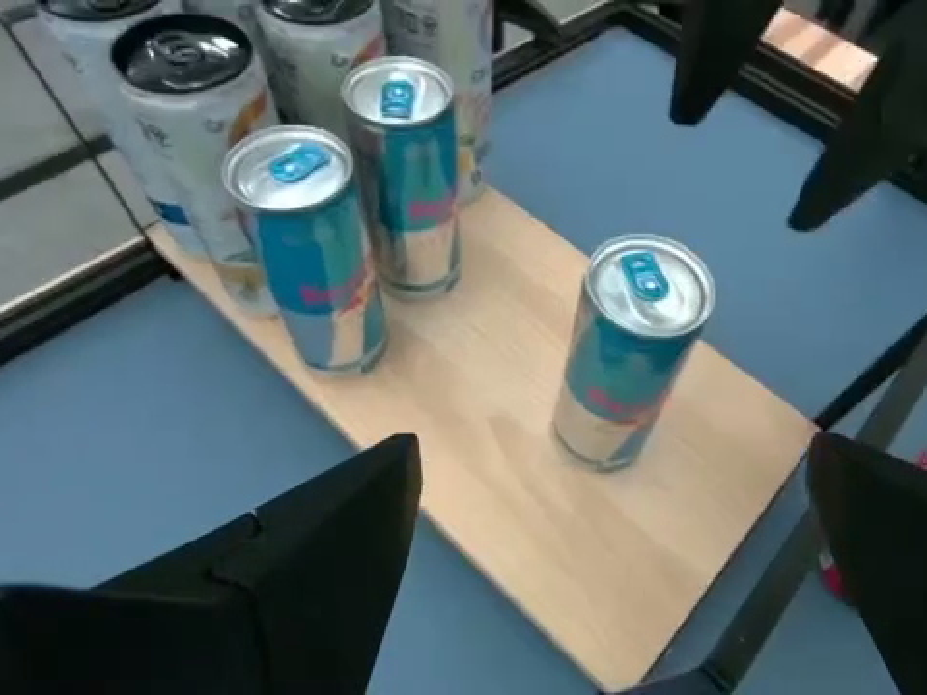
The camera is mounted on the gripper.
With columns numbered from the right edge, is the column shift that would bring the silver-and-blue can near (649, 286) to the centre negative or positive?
Positive

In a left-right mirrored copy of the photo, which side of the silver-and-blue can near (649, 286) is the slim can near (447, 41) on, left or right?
Right

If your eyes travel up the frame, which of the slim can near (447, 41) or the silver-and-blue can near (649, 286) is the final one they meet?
The slim can

